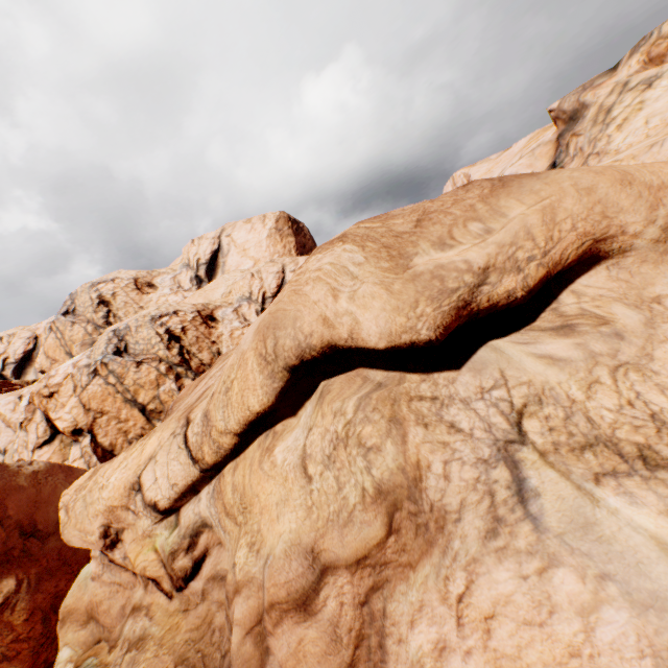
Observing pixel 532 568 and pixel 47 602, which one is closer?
pixel 532 568

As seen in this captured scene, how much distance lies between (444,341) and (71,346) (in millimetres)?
89719

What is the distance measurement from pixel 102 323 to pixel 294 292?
81.9 meters

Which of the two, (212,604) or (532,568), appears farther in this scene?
(212,604)

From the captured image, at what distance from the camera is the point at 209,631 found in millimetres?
9148

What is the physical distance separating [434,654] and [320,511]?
3.13 metres

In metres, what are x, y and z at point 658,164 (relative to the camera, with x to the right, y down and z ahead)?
(6.56, -3.44, 6.77)

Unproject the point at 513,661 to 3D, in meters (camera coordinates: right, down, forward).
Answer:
(2.30, 4.21, 4.30)

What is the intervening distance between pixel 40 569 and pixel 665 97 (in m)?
41.3

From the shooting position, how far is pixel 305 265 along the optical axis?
8.94 meters

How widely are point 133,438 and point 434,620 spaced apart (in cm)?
3939

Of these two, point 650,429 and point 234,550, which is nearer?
point 650,429

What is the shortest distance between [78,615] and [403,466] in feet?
43.5

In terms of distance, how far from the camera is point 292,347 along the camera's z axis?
7.77 m

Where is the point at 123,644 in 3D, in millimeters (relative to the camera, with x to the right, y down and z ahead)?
(-6508, 9609, 10336)

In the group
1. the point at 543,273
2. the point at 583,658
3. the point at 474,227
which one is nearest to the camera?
the point at 583,658

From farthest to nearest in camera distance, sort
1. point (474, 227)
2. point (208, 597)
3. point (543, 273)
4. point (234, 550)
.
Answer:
point (208, 597) > point (234, 550) > point (474, 227) > point (543, 273)

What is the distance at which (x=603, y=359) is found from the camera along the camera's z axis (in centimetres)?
593

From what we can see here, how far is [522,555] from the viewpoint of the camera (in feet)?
14.6

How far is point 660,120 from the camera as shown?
59.5ft

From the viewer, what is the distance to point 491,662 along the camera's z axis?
4453mm

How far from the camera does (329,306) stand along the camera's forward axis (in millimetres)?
7605

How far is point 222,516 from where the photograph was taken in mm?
8883
